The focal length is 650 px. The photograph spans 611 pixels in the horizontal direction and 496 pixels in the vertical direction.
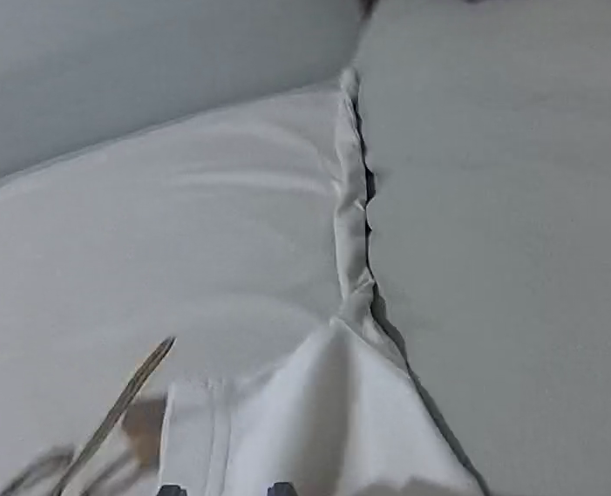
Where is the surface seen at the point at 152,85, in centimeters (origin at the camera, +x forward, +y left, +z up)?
(57.8, 13.8, 15.3)

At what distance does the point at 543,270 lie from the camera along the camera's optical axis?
0.242 metres

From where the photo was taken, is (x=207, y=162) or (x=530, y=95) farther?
(x=207, y=162)

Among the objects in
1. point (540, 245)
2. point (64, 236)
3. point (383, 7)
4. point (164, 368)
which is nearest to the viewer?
point (540, 245)

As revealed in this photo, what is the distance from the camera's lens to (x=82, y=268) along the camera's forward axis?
0.403m

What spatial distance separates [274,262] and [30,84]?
1.247ft

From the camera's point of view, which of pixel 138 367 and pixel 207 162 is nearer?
pixel 138 367

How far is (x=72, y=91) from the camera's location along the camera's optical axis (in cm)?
58.4

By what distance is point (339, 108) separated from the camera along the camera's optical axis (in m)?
0.488

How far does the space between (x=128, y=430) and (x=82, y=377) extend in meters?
0.056

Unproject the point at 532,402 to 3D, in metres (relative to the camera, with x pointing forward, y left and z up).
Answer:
(0.200, -0.076, -0.048)

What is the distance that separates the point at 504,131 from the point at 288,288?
0.456 feet

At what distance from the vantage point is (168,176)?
0.478 m

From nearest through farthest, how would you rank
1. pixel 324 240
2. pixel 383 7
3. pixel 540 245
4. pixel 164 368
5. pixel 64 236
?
pixel 540 245, pixel 164 368, pixel 324 240, pixel 64 236, pixel 383 7

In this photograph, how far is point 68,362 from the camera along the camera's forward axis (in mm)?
326

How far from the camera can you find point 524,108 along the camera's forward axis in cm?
32.2

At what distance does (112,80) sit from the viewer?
0.579m

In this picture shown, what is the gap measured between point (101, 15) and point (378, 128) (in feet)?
1.033

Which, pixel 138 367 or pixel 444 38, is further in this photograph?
pixel 444 38

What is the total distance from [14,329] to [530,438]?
305mm

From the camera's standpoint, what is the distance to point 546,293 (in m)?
0.233

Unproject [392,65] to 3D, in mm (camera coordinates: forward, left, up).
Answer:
(452, -64, 132)

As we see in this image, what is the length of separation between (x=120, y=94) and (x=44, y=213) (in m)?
0.156
